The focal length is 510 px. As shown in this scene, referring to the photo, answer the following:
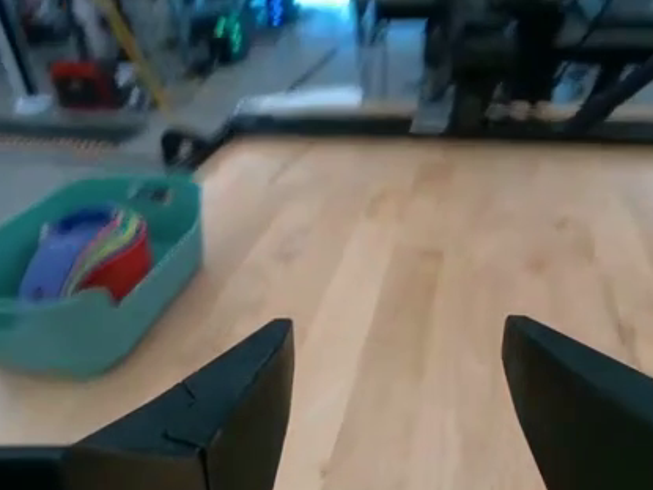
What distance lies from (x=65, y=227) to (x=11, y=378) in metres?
0.12

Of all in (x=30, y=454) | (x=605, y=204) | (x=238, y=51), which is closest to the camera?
(x=30, y=454)

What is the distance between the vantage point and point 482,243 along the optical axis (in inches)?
19.75

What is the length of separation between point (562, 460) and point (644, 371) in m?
0.33

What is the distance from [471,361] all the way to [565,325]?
88 millimetres

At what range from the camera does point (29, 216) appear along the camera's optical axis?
46.0 centimetres

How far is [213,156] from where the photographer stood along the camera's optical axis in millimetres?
754

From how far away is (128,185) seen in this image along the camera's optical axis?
0.52 m

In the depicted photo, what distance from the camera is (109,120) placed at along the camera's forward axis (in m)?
3.94

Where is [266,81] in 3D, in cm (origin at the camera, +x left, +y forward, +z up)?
(52.2, 455.3, 144.0)

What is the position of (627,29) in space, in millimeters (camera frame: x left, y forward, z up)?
(-570, 940, 410)

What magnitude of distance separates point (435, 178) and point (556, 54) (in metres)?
0.55

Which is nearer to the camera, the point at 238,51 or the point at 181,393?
the point at 181,393

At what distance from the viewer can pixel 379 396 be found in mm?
348

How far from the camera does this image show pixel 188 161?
2.313 feet

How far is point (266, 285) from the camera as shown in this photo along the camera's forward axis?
0.47m

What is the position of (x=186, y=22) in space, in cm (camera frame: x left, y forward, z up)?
(136.3, 508.3, 216.6)

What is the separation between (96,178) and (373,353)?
0.33m

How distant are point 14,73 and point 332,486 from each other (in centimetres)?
494.1

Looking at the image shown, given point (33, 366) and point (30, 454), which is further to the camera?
point (33, 366)

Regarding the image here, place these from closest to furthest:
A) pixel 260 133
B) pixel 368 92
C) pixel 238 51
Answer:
pixel 260 133 → pixel 368 92 → pixel 238 51

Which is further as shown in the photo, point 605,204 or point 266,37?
point 266,37

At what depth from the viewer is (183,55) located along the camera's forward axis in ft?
16.80
